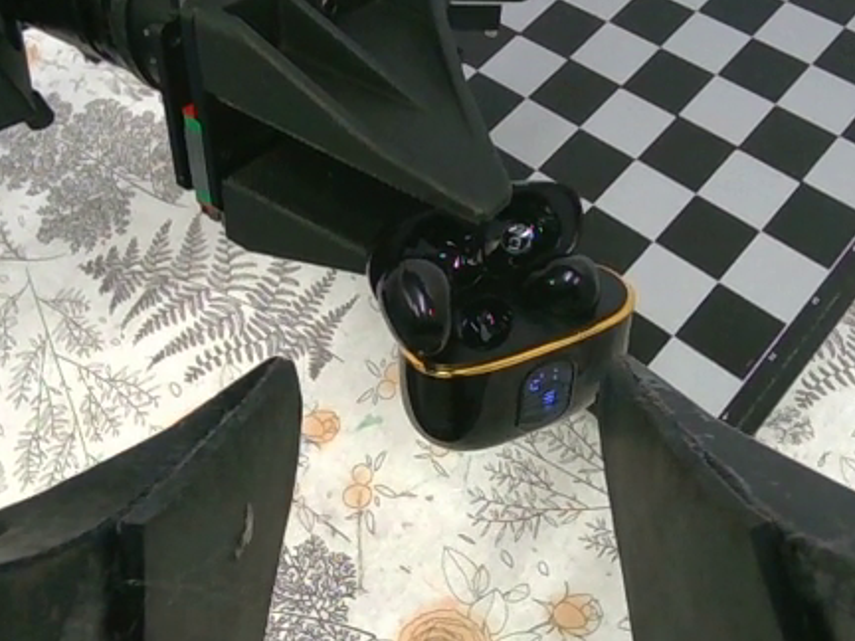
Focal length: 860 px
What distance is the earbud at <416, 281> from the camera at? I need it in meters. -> Seen from the camera, the earbud at <416, 281> lies at a depth of 0.167 meters.
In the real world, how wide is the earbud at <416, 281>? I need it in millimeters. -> The real-world width of the earbud at <416, 281> is close to 14 millimeters.
